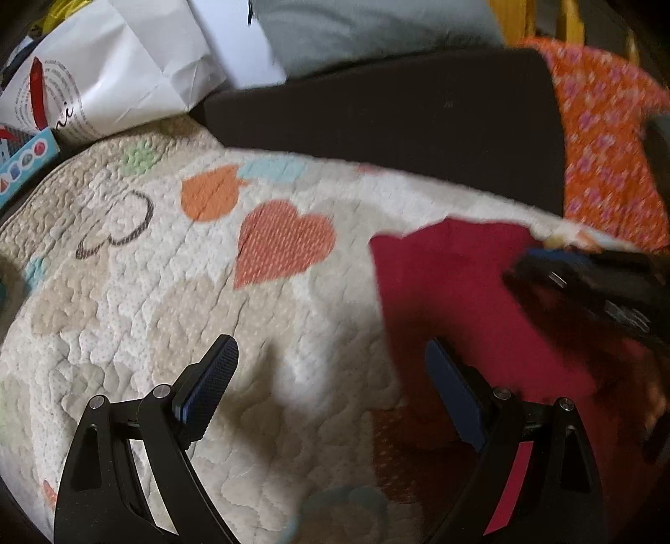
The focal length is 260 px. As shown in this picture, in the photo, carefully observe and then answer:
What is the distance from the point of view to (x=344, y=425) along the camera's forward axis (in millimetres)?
129

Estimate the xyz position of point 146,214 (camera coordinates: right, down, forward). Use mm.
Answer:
(-200, -65, 221)

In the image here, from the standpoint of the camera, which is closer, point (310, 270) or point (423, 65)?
point (310, 270)

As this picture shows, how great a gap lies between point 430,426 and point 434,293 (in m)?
0.084

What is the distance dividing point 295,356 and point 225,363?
0.198ft

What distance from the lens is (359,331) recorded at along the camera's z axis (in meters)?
0.165

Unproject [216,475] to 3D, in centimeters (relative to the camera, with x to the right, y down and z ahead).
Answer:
(-6.3, 11.0, 9.9)

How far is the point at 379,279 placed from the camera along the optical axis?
0.172 metres

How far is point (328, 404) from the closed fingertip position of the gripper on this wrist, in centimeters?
4.1

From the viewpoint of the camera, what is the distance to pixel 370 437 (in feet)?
0.408

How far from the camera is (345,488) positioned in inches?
4.06

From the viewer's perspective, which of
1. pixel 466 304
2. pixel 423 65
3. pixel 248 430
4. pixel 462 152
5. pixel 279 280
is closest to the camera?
pixel 248 430

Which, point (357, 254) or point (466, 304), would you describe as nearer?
point (466, 304)

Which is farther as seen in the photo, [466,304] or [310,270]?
[310,270]

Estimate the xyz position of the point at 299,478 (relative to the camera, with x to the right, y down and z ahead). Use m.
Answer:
(-0.017, 0.109, 0.106)

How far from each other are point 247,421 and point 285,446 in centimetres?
2.6

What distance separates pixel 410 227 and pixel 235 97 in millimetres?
348

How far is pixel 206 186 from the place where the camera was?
0.255 m

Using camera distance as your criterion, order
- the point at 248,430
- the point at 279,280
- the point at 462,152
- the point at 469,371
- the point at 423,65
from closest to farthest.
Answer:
1. the point at 469,371
2. the point at 248,430
3. the point at 279,280
4. the point at 423,65
5. the point at 462,152

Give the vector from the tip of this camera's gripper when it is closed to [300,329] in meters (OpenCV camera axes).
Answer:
(-0.021, 0.000, 0.034)

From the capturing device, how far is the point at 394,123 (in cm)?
30.3

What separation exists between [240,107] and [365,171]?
0.234 meters

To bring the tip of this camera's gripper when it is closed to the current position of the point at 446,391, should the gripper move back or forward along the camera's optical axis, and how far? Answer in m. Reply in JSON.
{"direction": "back", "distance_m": 0.044}

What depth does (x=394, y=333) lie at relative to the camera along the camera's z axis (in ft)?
0.491

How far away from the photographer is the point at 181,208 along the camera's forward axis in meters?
0.228

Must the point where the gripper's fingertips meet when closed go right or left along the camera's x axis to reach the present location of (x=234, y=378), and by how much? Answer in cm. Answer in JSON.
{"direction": "left", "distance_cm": 5.8}

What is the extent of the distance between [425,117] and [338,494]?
1.304 ft
